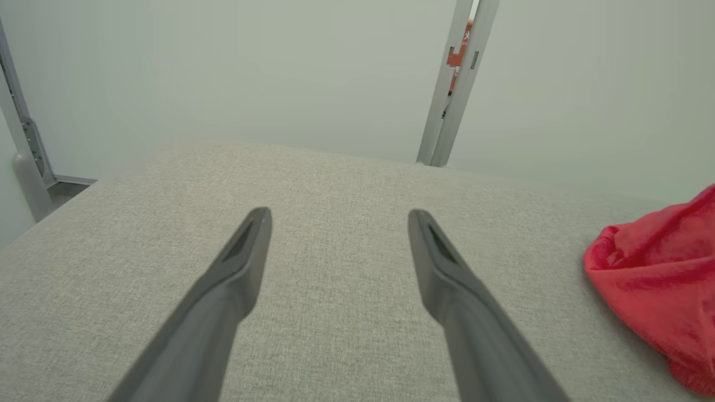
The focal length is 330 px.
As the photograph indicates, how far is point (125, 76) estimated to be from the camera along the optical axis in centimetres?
70.2

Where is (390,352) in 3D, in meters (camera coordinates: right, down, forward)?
(0.022, 0.099, 0.217)

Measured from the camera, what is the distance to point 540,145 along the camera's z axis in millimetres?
801

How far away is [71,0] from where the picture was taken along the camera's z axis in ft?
2.033

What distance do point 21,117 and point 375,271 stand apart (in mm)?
1018

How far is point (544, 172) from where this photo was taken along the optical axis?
2.747 feet

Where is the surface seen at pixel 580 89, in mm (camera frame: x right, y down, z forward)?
(475, -238, 736)

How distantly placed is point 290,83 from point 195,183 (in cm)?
43.6

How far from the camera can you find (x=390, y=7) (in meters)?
0.652

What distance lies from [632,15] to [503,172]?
385 mm

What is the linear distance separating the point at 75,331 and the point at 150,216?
0.126 metres

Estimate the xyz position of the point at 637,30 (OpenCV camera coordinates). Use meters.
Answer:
(0.556, -0.338, 0.675)

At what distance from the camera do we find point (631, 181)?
33.45 inches

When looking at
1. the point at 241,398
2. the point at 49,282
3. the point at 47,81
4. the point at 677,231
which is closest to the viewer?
the point at 241,398

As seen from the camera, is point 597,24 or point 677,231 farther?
point 597,24

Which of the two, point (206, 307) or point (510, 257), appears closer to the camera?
point (206, 307)

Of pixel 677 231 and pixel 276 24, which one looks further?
pixel 276 24

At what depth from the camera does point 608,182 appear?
85.2cm

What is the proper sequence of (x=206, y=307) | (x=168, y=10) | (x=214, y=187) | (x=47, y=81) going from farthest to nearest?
(x=47, y=81) → (x=168, y=10) → (x=214, y=187) → (x=206, y=307)

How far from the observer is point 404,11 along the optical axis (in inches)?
25.82

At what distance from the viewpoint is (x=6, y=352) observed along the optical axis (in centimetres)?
17.3

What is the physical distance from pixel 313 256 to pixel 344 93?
0.541 meters

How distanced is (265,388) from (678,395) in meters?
0.269
